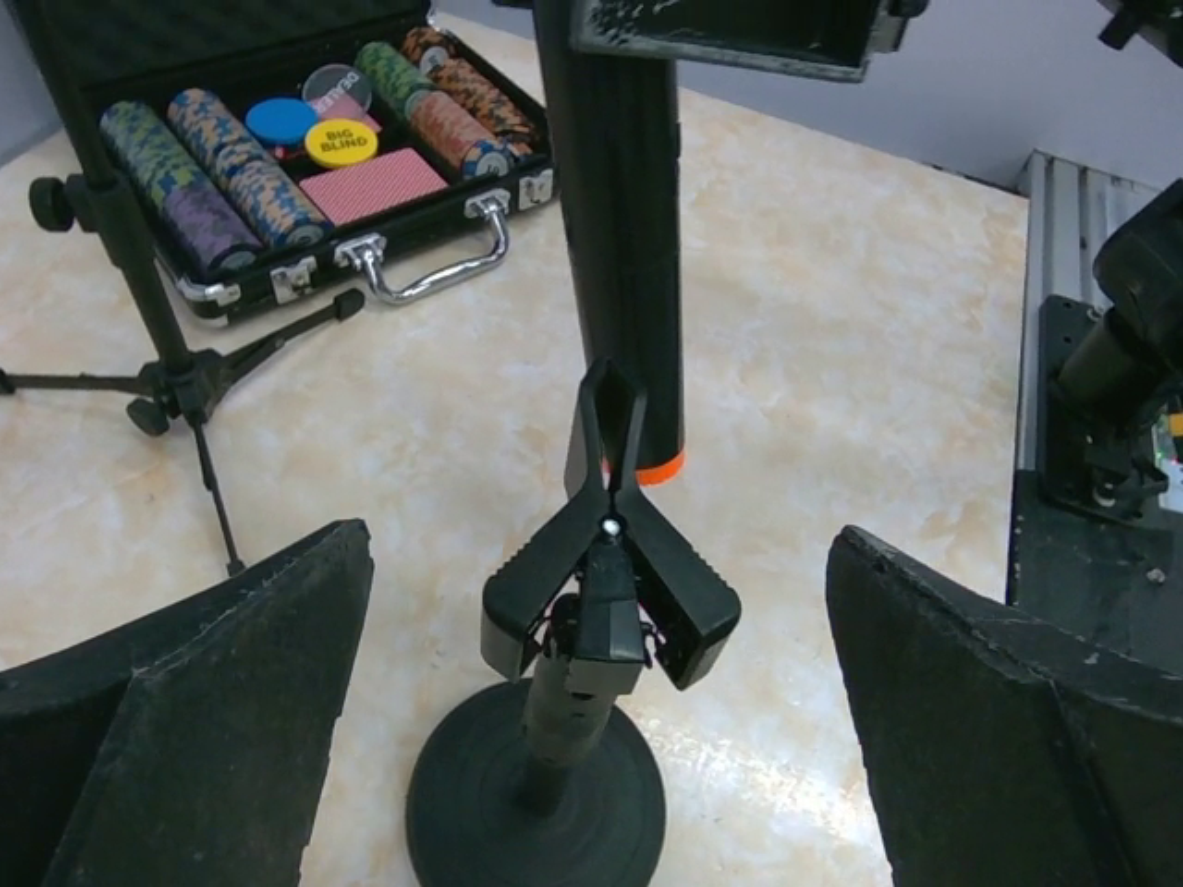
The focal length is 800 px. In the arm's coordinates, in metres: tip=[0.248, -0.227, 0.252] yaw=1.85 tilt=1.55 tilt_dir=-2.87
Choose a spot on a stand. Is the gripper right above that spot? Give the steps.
Stand: pixel (535, 793)
Going straight down, the gripper lands at: (582, 590)
Gap right in the picture: about -0.005 m
Gap up in the picture: about 0.012 m, after correcting for the viewing angle (in raw pixels, the point is below the landing spot)
Picture right, in the arm's axes = (cos(yaw), sin(yaw)) = (cos(1.85), sin(1.85)) = (-0.276, 0.961)
Picture up, in the arm's axes = (-sin(yaw), cos(yaw)) = (-0.961, -0.276)
Move = gap right * picture right + gap up * picture up = -0.005 * (-0.276, 0.961) + 0.012 * (-0.961, -0.276) = (-0.010, -0.008) m
Goal = tip + move = (0.248, -0.227) + (-0.010, -0.008) = (0.238, -0.235) m
Length of the move = sqrt((-0.010)^2 + (-0.008)^2) = 0.013 m
Lined up (within 0.02 m)? 0.013 < 0.02, so yes
